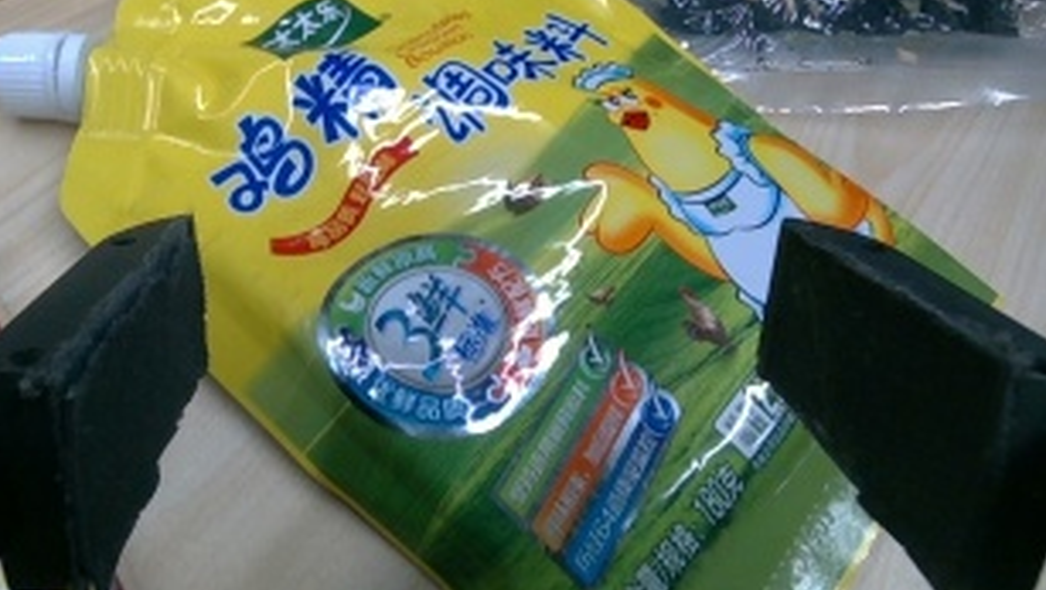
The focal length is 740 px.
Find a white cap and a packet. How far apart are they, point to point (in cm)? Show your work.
White cap: at (35, 59), depth ≈ 16.8 cm
Packet: at (485, 192), depth ≈ 15.6 cm
Gap across the image ≈ 10.6 cm
Depth gap = 16.8 - 15.6 = 1.2 cm
Total distance = √(gap across the image² + depth gap²) = √(10.6² + 1.2²) = 10.7 cm
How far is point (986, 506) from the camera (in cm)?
6.4
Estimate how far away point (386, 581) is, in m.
0.128
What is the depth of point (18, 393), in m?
0.061
